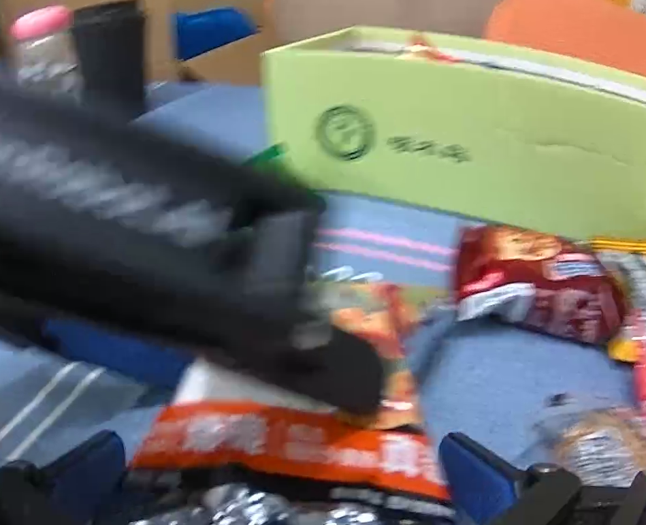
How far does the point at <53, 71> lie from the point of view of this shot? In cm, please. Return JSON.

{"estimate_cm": 48.5}

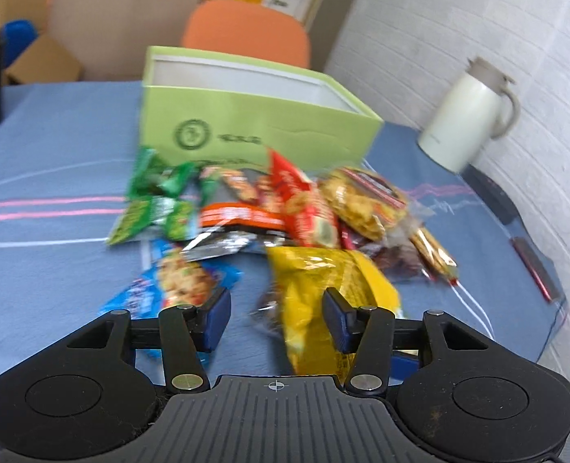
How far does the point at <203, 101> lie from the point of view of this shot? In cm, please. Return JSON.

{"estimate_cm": 25.5}

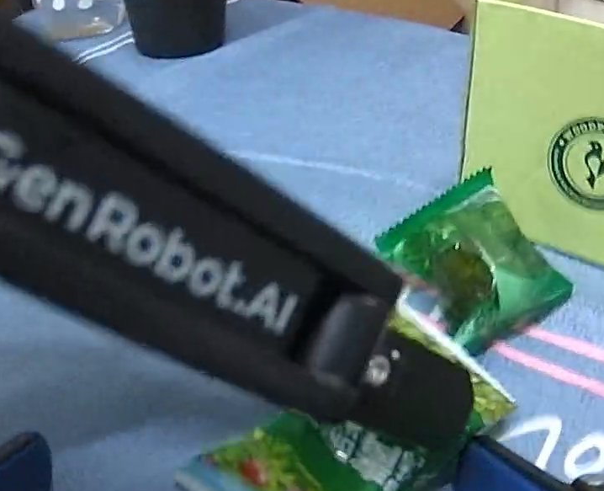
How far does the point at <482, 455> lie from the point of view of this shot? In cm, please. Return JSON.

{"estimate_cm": 11.9}

